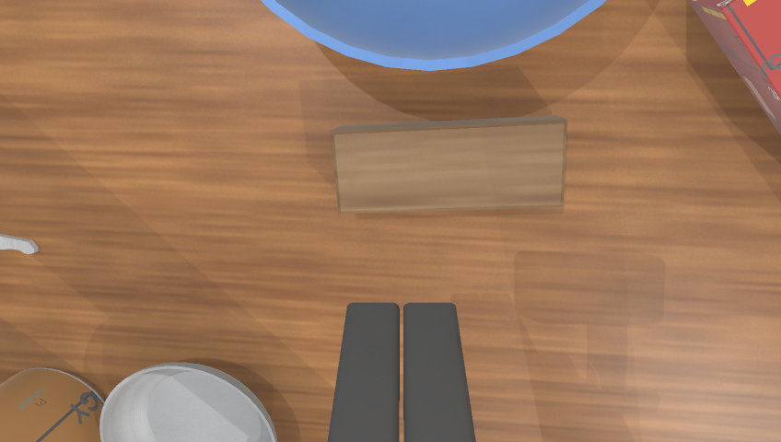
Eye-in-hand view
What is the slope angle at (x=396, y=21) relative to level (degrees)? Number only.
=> 54
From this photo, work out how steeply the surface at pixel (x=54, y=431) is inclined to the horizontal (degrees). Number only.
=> 90
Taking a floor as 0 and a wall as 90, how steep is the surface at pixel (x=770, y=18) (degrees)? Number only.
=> 17
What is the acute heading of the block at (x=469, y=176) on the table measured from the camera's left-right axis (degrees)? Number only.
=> 3
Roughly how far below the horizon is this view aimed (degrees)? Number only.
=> 73
